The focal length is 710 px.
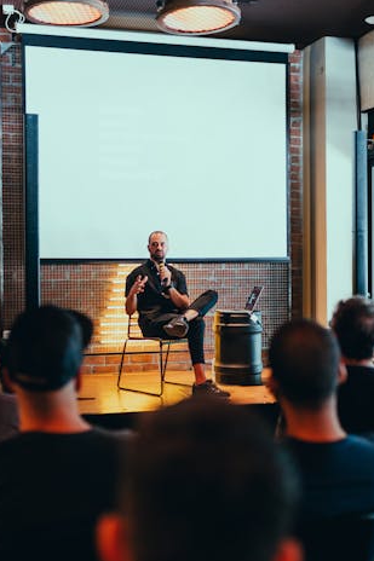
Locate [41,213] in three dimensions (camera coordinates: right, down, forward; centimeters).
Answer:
(-119, -55, 582)

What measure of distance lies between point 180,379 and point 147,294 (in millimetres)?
855

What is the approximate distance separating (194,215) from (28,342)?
4625 mm

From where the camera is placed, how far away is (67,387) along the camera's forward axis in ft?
5.22

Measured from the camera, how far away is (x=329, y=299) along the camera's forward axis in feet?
21.0

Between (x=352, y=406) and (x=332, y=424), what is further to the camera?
(x=352, y=406)

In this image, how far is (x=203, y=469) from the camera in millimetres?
656

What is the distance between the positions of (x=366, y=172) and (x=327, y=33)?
51.9 inches

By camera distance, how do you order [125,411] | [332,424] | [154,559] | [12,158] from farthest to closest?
[12,158] > [125,411] > [332,424] > [154,559]

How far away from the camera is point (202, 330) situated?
526 centimetres

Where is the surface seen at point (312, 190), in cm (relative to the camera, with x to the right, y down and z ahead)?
(115, -82, 657)

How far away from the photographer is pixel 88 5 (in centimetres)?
325

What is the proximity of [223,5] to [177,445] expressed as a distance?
2951mm

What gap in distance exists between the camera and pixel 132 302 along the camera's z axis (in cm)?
522

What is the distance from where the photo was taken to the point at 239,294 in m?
6.36

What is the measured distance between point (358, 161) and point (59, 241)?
2.50 meters

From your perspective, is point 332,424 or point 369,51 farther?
point 369,51

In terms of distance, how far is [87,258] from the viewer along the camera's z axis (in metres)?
5.91

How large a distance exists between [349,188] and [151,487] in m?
6.05

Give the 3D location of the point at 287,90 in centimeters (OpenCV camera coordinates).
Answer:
(90, -170, 643)

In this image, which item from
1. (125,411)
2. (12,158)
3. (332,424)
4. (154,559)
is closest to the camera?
(154,559)

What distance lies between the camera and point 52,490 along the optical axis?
4.44 ft

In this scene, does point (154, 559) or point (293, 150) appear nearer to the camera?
point (154, 559)
